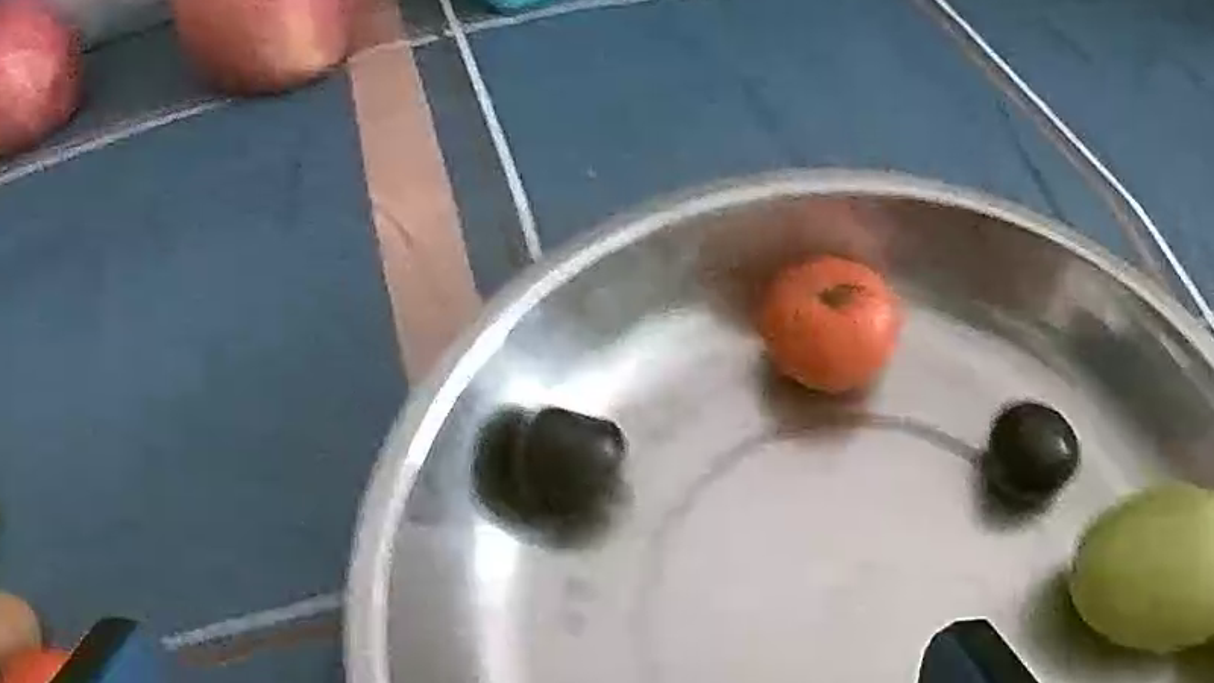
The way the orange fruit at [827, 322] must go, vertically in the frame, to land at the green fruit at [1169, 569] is down.
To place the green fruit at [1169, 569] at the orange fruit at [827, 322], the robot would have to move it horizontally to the left in the image.
